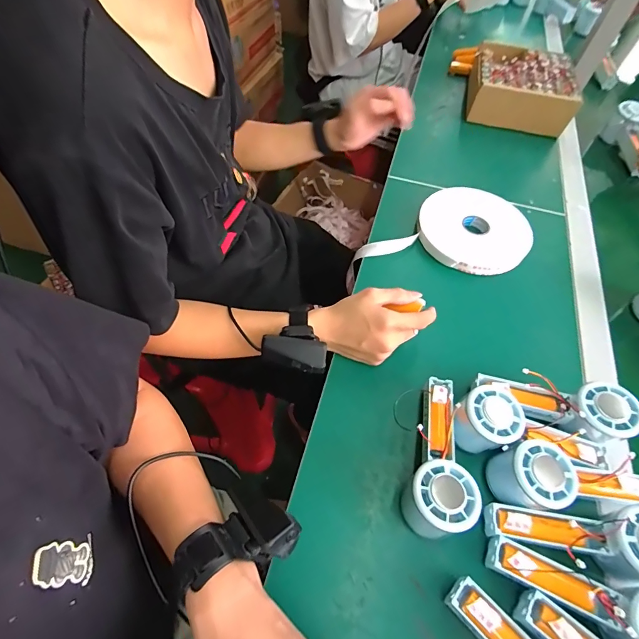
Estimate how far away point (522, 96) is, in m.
0.71
